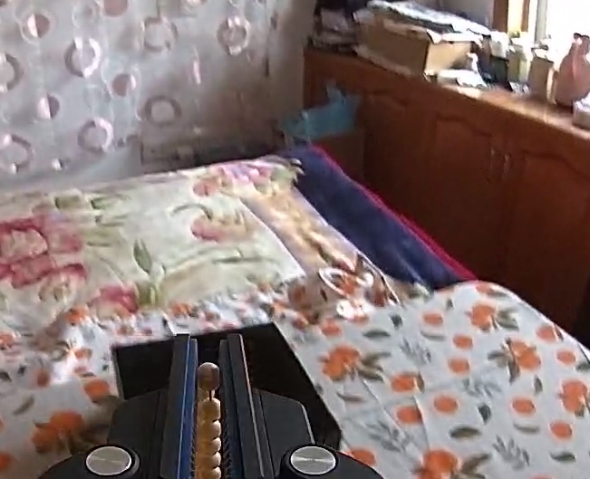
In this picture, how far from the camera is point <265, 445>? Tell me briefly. Looks like 0.3 feet.
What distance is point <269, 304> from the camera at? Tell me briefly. 3.3 feet, roughly.
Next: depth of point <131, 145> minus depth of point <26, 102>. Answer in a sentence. Point <131, 145> sits 1.0 feet further back.
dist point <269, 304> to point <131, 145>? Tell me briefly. Best guess: 4.6 feet.
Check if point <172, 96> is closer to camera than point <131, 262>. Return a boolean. false
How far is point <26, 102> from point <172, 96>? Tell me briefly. 1.9 feet
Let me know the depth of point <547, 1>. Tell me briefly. 6.1 feet.
